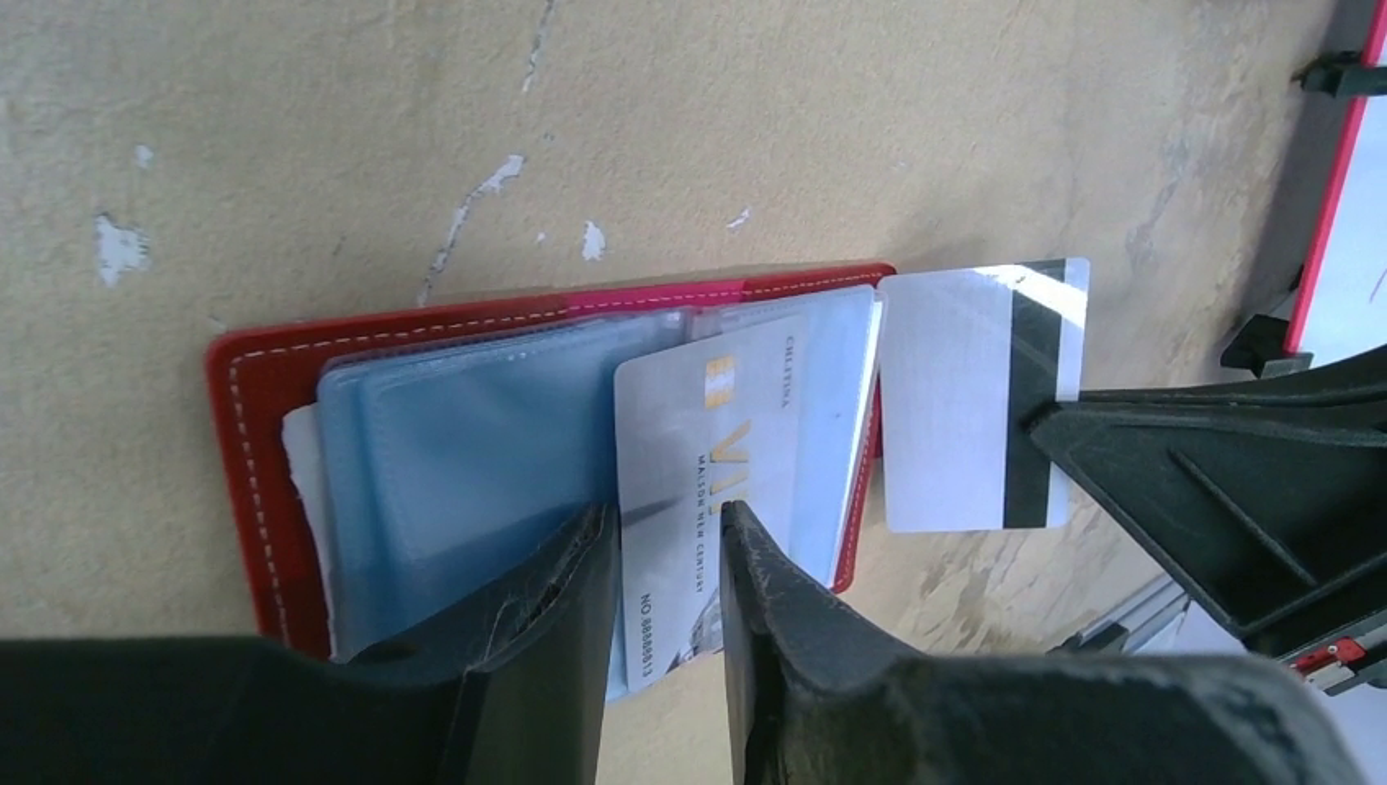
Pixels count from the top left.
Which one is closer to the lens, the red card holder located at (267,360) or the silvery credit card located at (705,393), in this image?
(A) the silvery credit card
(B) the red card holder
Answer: (B) the red card holder
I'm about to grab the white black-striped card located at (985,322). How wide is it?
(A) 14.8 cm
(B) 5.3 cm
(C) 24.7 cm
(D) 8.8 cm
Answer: (B) 5.3 cm
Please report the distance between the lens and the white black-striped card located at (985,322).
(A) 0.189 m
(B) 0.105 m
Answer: (A) 0.189 m
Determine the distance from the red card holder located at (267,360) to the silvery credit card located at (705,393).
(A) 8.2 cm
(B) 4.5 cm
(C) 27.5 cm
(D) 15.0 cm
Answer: (A) 8.2 cm
